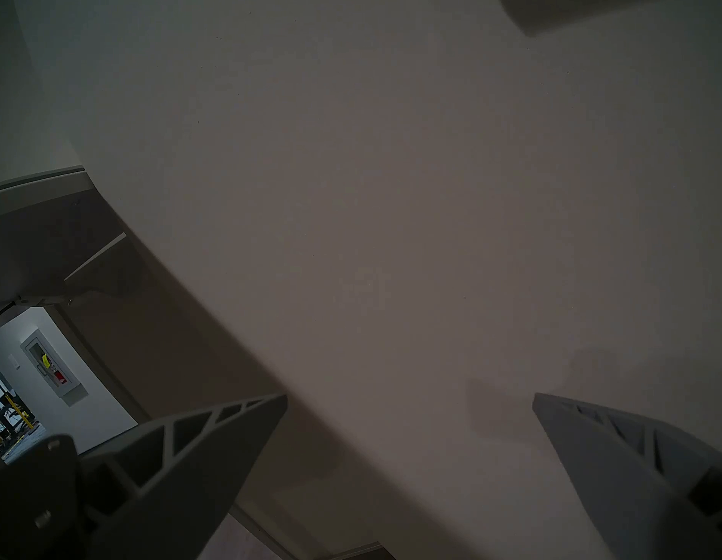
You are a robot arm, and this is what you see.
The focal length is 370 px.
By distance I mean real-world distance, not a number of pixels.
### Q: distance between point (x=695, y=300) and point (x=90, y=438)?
406 cm

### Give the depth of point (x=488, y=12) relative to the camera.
22 cm

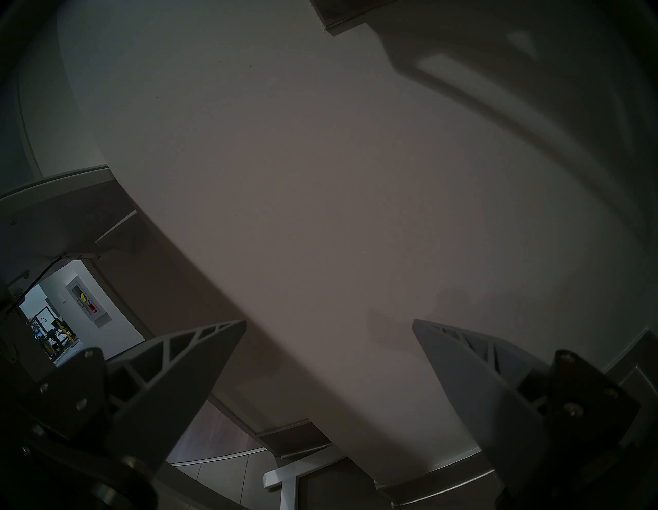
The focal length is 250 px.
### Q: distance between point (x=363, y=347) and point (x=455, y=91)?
34 cm

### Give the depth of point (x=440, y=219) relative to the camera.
29 cm

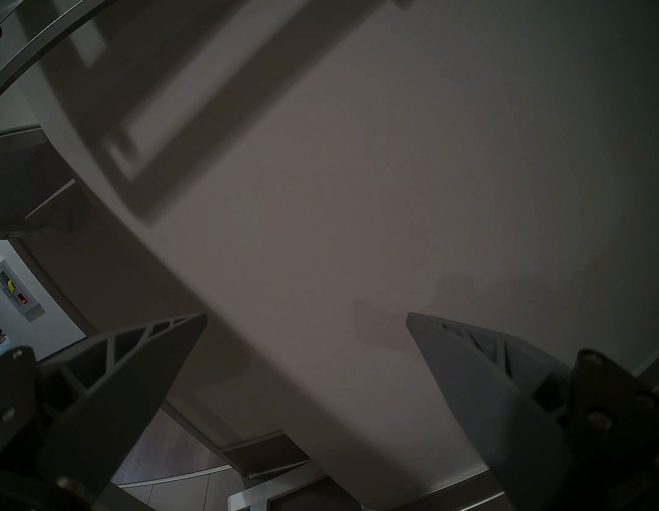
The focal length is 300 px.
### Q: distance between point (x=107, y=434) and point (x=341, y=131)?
26 cm

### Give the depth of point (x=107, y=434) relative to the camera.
6 cm

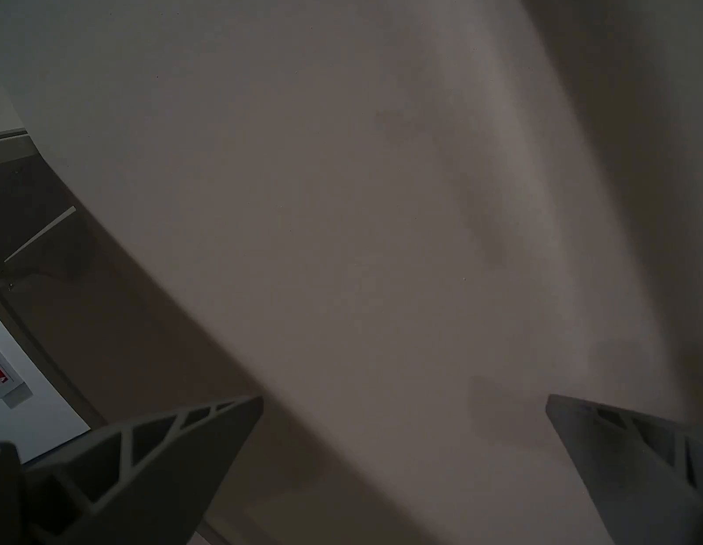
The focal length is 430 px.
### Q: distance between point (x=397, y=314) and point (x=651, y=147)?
21 cm

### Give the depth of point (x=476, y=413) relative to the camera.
33 cm

